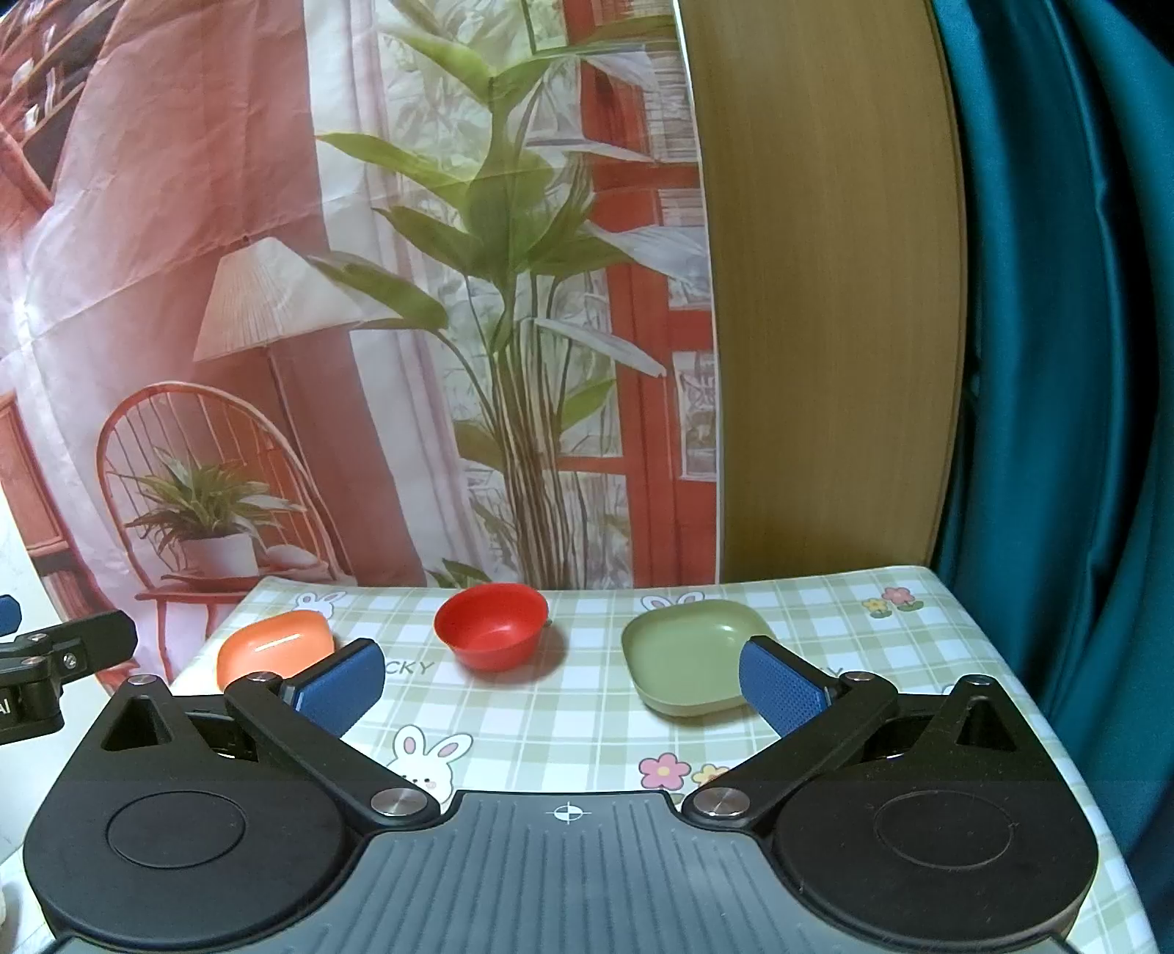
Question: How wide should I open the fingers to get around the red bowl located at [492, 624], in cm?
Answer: 11.6 cm.

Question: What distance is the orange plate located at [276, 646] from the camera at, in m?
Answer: 0.591 m.

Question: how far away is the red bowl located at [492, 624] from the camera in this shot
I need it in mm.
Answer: 610 mm.

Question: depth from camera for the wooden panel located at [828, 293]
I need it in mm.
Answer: 522 mm.

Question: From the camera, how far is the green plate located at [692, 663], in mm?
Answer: 532 mm.

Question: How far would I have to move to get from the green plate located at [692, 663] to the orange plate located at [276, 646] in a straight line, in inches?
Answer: 19.1 in.

